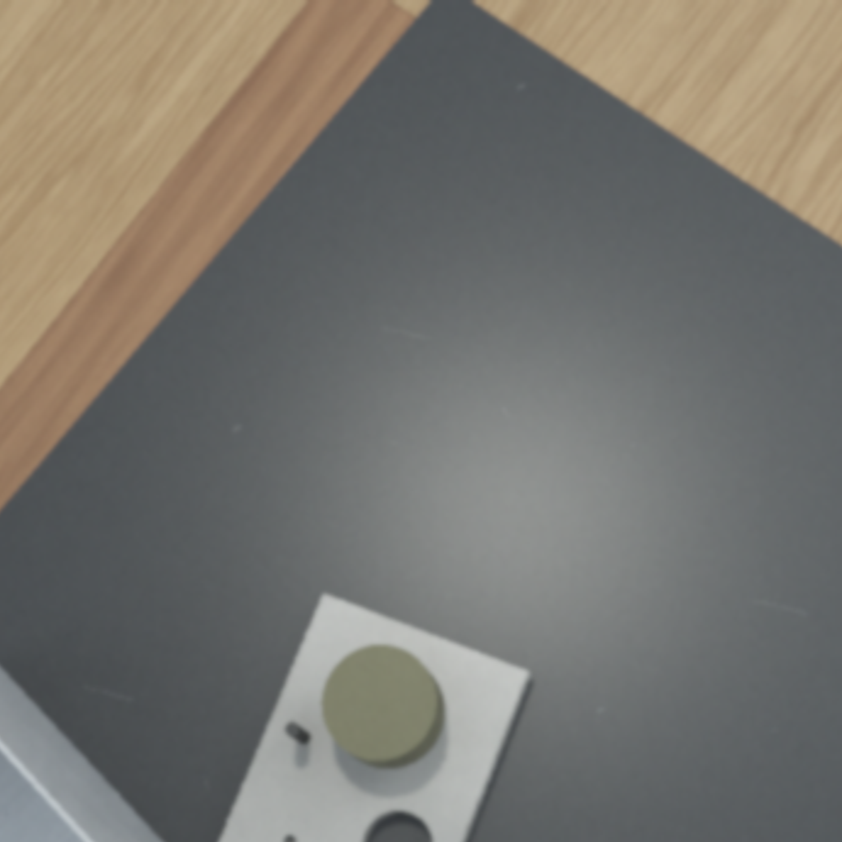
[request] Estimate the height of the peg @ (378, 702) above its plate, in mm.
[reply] 23
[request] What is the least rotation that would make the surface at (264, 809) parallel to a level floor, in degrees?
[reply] 0
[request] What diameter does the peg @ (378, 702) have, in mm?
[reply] 40
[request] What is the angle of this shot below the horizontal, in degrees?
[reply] 71
